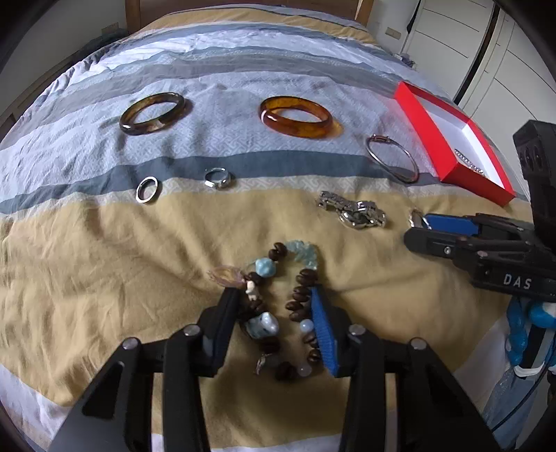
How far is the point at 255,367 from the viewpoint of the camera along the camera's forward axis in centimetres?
9.1

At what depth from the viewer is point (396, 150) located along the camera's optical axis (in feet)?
0.658

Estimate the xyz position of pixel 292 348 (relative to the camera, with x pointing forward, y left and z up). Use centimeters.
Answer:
(9.8, -0.9, -5.8)

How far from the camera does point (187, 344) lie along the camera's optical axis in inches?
2.68

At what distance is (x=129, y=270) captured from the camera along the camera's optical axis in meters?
0.104

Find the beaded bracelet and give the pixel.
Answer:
(288, 306)

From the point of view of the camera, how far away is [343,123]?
0.661ft

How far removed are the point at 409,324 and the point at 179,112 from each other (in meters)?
0.264

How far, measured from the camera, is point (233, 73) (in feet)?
0.774

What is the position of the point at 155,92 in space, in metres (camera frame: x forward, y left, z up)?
(0.200, 0.156, 0.185)

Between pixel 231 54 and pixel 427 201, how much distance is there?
1.369 feet

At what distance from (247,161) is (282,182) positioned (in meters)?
0.032

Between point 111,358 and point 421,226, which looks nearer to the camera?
point 111,358

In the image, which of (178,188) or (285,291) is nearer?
(285,291)

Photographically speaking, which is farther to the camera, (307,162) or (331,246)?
(307,162)

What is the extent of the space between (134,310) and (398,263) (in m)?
0.164

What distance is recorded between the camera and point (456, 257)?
10.4cm

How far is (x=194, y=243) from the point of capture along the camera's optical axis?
12.0cm
